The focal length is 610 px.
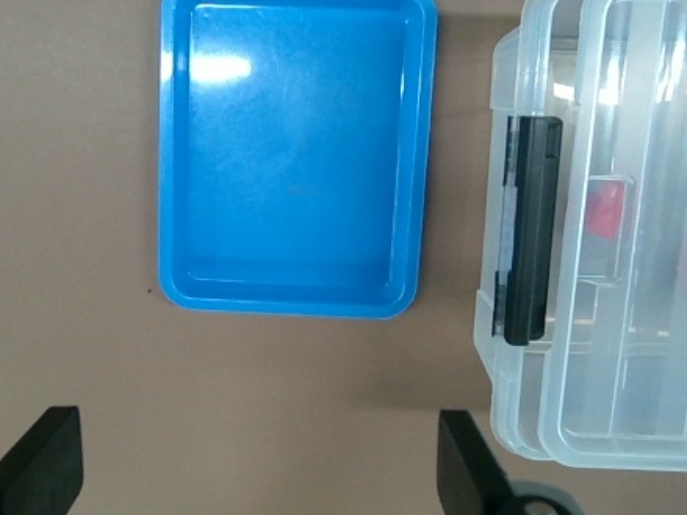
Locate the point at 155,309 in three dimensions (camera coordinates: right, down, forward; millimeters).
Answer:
(-204, 56, 650)

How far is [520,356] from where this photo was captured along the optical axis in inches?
19.71

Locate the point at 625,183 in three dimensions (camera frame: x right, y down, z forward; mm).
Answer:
(221, -59, 491)

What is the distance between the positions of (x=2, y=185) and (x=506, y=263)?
1.661ft

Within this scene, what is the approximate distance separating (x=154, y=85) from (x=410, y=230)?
0.300 m

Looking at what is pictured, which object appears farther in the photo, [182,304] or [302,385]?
[302,385]

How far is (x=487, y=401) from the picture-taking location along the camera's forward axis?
70.0 centimetres

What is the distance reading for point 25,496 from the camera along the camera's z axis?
0.394 ft

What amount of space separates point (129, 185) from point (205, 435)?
0.294 metres

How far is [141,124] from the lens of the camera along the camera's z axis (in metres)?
0.602

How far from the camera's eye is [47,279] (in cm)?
63.4

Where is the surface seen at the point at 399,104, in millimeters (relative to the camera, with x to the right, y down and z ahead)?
(56, -156, 612)

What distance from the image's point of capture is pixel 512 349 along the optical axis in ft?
1.655

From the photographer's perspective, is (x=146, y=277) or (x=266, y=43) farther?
(x=146, y=277)

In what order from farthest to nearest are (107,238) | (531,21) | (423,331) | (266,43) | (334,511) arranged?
(334,511)
(423,331)
(107,238)
(266,43)
(531,21)

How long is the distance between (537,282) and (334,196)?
0.232 m

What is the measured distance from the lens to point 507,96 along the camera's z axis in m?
0.547

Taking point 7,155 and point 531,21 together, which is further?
point 7,155

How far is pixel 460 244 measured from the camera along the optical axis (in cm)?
65.4

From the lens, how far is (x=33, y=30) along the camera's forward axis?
57.2cm

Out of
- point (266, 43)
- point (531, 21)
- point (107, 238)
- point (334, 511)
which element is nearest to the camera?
point (531, 21)

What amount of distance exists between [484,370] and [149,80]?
0.473m

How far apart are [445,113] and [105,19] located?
35.5cm
